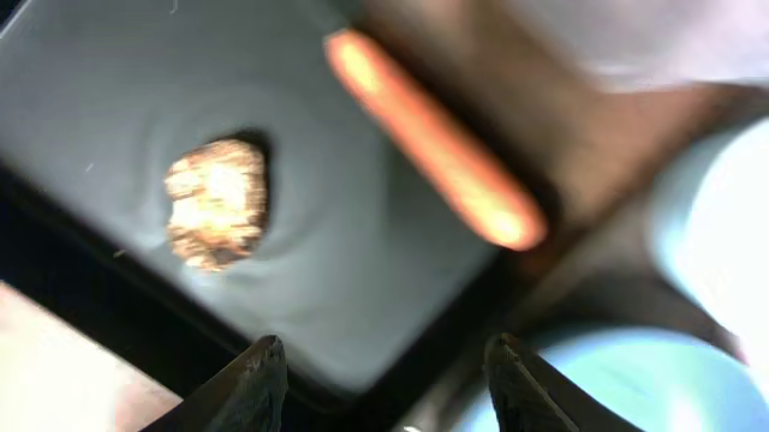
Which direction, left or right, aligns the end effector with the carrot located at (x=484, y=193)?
Right
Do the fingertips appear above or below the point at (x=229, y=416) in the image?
Above
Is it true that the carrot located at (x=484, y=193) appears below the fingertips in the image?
No
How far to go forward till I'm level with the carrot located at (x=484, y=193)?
10.1 centimeters
